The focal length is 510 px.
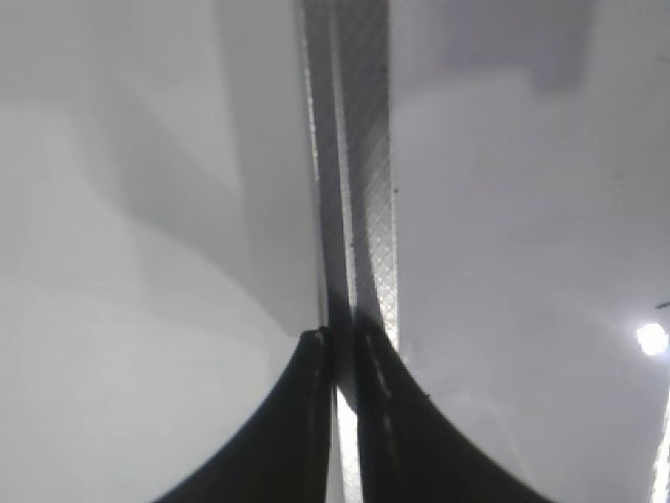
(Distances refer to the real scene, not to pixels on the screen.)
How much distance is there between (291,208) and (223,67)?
34mm

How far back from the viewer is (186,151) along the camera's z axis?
116 millimetres

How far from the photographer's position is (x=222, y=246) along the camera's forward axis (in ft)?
0.413

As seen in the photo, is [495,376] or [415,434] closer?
[415,434]

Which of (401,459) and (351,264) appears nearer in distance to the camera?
(401,459)

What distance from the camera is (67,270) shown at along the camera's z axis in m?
0.125

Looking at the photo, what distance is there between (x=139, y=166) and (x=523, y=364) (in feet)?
0.363

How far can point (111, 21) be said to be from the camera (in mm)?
104

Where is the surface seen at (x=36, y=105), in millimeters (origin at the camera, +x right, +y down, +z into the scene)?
(-63, -27, 109)

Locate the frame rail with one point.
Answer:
[356,157]

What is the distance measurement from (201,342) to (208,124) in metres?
0.058

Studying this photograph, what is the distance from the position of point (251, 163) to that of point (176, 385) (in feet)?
0.220

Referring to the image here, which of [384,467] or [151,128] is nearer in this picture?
[384,467]

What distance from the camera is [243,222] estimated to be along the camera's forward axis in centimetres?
12.4

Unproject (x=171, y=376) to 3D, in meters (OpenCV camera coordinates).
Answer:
(-0.045, 0.039, 0.141)

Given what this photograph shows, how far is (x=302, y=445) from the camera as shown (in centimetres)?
7.6

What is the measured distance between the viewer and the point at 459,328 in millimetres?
131

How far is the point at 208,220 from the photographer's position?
12.3 cm
